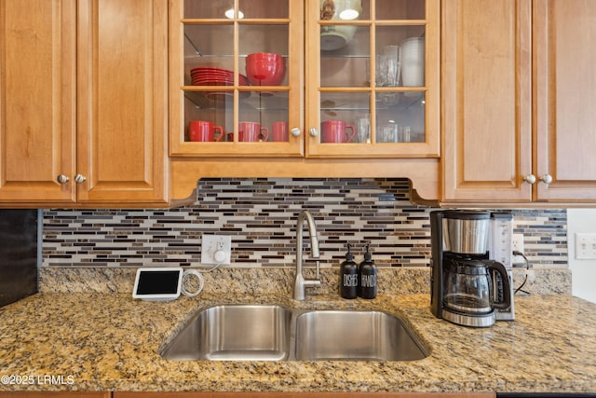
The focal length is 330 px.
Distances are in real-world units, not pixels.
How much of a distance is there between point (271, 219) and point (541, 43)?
1173 millimetres

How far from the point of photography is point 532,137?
3.71 ft

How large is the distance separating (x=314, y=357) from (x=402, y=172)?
2.56 feet

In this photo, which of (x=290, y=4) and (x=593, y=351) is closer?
(x=593, y=351)

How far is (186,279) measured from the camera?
143cm

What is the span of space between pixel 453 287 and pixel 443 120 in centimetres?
57

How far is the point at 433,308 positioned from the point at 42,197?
4.63 feet

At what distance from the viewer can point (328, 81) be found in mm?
1167

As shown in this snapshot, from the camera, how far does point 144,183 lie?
45.2 inches

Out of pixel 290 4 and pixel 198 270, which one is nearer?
pixel 290 4

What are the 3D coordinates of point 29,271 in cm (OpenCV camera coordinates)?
(-112, 30, 138)

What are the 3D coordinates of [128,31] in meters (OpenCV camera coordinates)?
(-0.58, -0.57, 1.13)

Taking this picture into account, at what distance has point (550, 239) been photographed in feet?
4.70

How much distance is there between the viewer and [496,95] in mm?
1128

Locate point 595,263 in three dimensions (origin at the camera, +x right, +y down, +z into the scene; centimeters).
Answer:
(129, 28, 144)

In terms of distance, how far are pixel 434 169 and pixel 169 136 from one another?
0.93 metres

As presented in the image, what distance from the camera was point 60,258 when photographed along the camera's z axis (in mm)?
1449

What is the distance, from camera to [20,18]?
44.6 inches

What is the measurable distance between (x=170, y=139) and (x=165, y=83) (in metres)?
0.19

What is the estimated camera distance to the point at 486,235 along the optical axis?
1.08 metres
